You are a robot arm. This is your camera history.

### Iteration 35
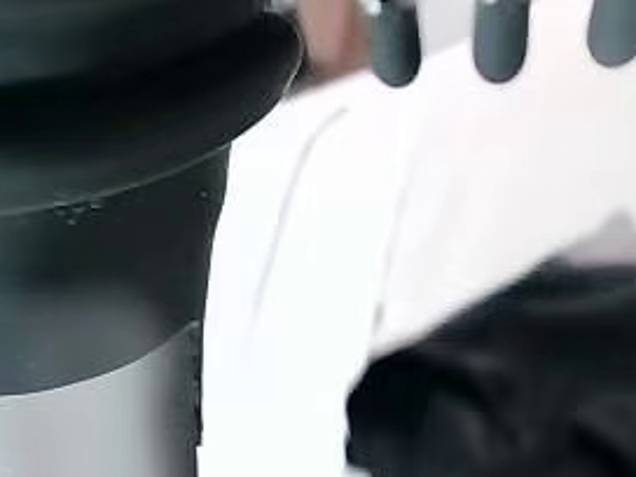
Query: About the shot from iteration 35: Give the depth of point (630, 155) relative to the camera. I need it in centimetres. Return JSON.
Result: {"value_cm": 38.8}
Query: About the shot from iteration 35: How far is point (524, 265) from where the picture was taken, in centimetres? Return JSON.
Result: {"value_cm": 44.1}

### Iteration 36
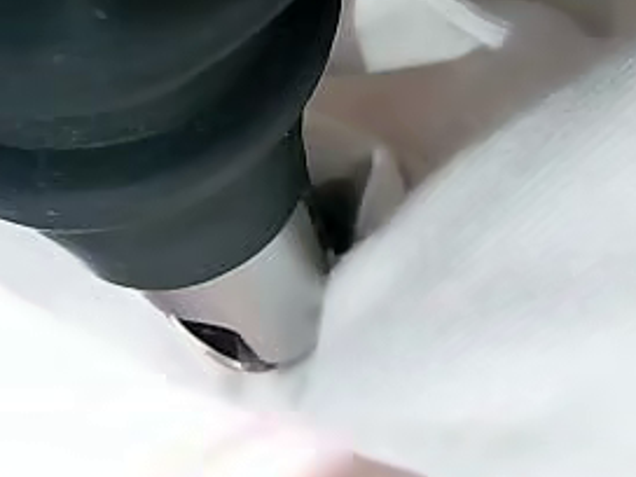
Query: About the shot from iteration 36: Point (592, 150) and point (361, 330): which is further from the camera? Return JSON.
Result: {"value": "point (361, 330)"}

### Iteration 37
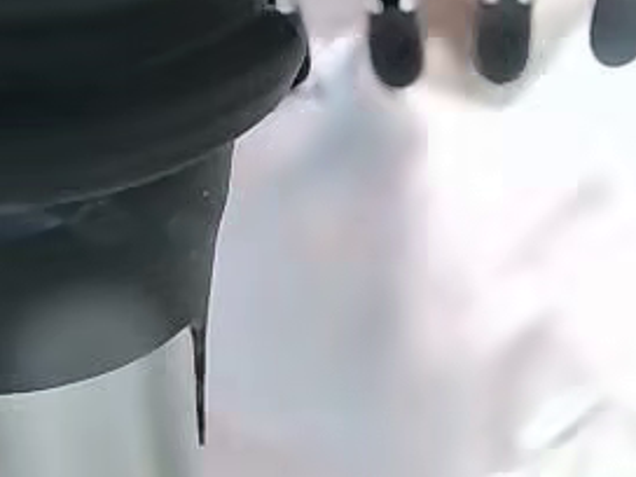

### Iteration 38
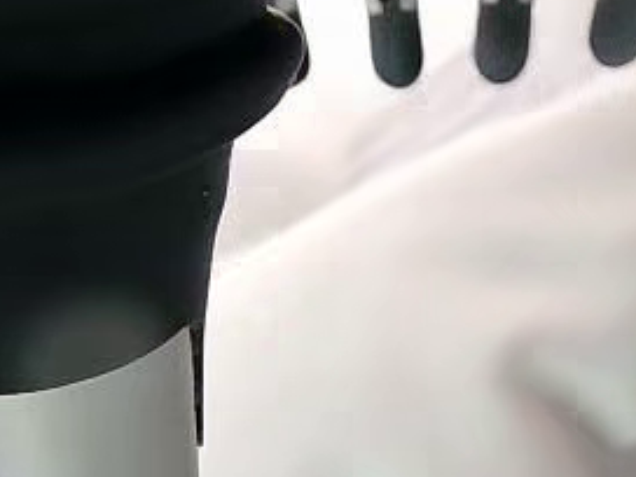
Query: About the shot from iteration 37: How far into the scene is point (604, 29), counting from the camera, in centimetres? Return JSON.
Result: {"value_cm": 14.7}
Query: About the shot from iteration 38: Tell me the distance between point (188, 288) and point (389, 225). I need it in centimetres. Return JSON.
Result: {"value_cm": 31.4}
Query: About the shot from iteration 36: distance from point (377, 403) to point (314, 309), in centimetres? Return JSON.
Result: {"value_cm": 1.6}
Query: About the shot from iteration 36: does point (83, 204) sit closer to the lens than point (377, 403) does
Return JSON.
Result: {"value": true}
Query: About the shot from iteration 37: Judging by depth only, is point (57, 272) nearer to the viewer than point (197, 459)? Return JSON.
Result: {"value": true}
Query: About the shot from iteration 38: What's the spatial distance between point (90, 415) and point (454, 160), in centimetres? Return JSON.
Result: {"value_cm": 35.8}
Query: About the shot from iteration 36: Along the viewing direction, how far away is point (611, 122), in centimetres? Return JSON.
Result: {"value_cm": 7.0}
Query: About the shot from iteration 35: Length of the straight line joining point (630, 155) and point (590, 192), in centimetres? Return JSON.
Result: {"value_cm": 3.1}
